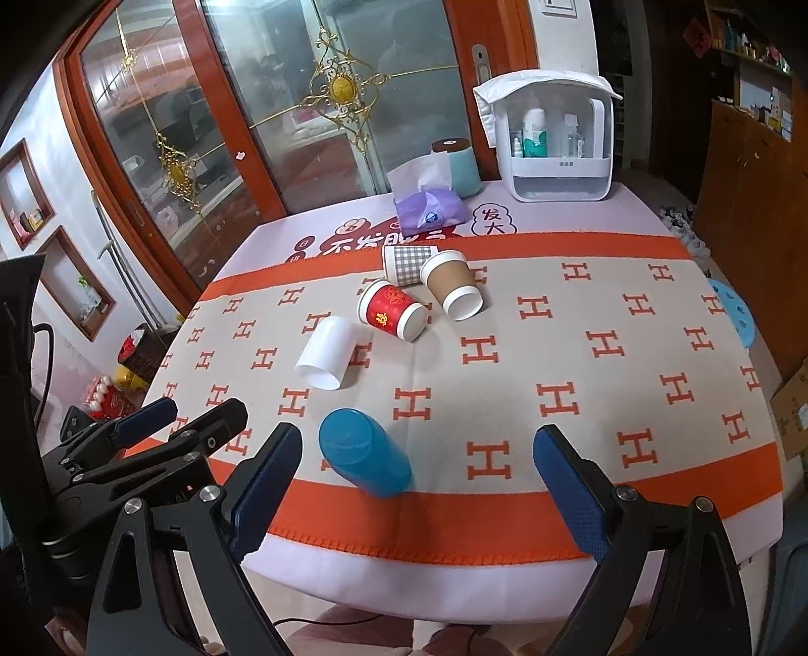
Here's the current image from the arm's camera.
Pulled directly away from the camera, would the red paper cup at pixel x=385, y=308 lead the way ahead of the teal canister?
no
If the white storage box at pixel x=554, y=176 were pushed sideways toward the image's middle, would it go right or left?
left
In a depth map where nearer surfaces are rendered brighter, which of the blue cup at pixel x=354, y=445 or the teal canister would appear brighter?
the blue cup
